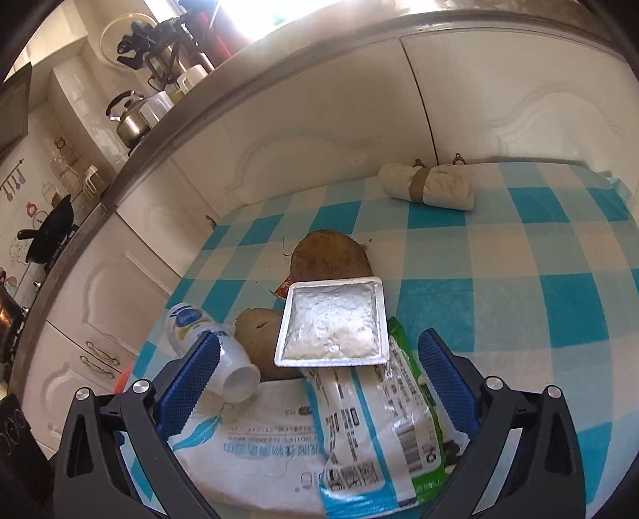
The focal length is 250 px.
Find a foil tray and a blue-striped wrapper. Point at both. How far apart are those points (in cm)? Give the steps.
Foil tray: pixel (334, 323), depth ≈ 14.1 cm
Blue-striped wrapper: pixel (372, 435), depth ≈ 9.7 cm
Difference in the image plane ≈ 5.2 cm
Depth difference = 14.1 - 9.7 = 4.4 cm
Distance = √(difference in the image plane² + depth difference²) = √(5.2² + 4.4²) = 6.8 cm
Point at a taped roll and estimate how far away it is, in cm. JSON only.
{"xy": [427, 192], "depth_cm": 20.6}
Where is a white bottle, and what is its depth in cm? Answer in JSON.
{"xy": [229, 362], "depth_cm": 12.8}
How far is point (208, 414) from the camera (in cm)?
13.4
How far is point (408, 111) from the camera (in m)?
0.224
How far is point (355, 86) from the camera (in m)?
0.218
